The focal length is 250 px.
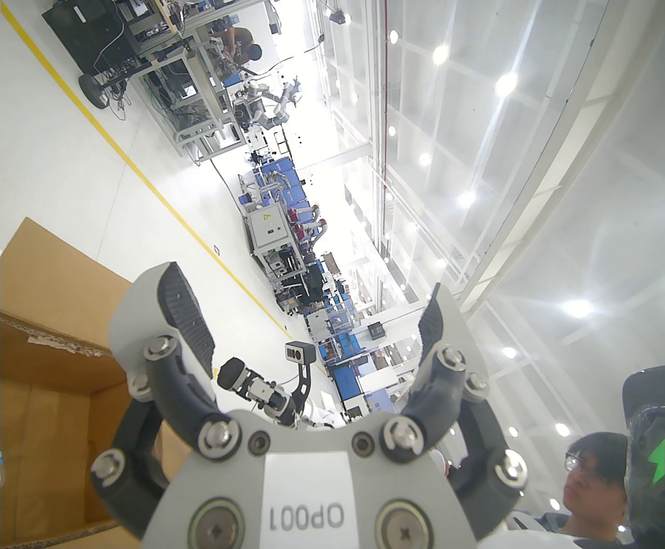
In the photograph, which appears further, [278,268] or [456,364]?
[278,268]

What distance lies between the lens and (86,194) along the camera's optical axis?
4.435 feet

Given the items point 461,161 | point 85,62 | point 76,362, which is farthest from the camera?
point 461,161

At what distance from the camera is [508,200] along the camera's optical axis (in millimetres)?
3810

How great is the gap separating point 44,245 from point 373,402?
8002 millimetres

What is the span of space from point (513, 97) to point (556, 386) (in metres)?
4.745

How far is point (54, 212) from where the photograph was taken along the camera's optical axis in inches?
43.71

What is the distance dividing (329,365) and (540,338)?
493.8 cm

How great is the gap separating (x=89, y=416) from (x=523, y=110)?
486.9 cm

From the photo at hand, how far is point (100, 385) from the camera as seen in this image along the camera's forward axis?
40.3 cm

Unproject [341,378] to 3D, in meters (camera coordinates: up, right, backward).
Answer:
(-3.136, 0.728, -7.187)

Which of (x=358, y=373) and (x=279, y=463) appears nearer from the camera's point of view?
(x=279, y=463)

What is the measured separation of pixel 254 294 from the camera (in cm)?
391.0

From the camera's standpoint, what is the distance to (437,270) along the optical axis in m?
6.338

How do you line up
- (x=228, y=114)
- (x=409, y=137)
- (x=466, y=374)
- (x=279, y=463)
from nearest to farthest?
1. (x=279, y=463)
2. (x=466, y=374)
3. (x=228, y=114)
4. (x=409, y=137)

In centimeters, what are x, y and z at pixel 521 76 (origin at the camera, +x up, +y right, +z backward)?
(256.5, 271.2, -299.8)

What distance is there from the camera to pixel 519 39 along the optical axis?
2890 millimetres

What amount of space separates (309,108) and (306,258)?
4.983m

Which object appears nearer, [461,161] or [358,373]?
[461,161]

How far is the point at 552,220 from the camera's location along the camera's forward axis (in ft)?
11.325

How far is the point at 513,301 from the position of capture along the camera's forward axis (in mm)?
4736

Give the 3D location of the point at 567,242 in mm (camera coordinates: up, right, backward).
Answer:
(426, 3724, -3464)

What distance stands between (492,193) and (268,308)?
4.343m
